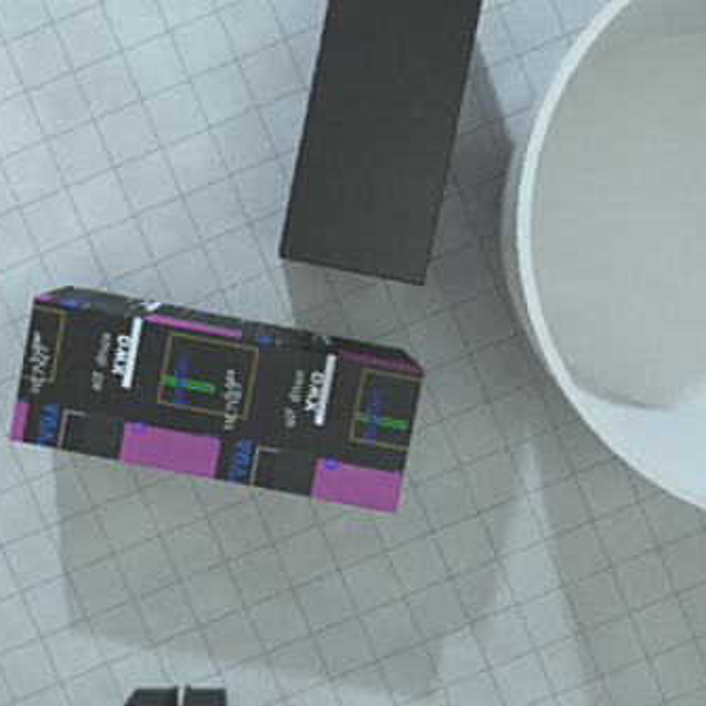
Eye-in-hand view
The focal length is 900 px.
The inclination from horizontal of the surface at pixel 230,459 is 0 degrees.
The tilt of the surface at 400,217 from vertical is 90 degrees.
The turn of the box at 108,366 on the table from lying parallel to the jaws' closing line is 11 degrees.
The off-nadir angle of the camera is 10 degrees.
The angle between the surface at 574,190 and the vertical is 90 degrees.
